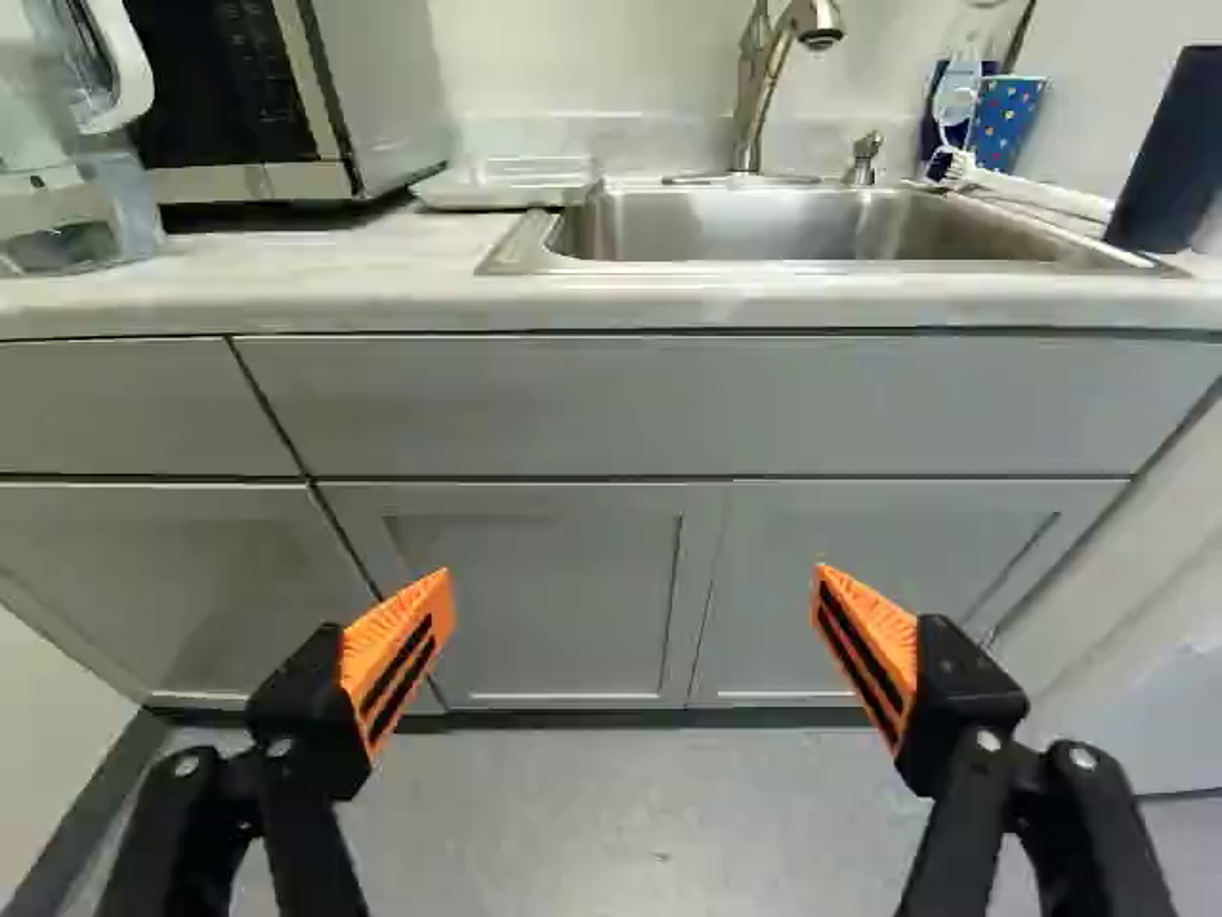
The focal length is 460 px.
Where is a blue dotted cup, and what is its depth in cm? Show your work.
Position in the image: (1007, 106)
Opposite edges: (976, 113), (1032, 127)
Size in the image = √((1032 - 976)² + (127 - 113)²) = 58 px
Physical size ≈ 8.0 cm
Distance = focal length × physical size / size in the image = 460 × 8.0 / 58 = 63.4 cm
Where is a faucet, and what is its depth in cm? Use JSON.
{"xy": [812, 23], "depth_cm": 47.8}
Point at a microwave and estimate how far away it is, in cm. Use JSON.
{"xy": [291, 100], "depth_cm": 43.3}
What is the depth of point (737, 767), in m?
0.785
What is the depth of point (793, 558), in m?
0.558
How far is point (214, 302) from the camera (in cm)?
36.4
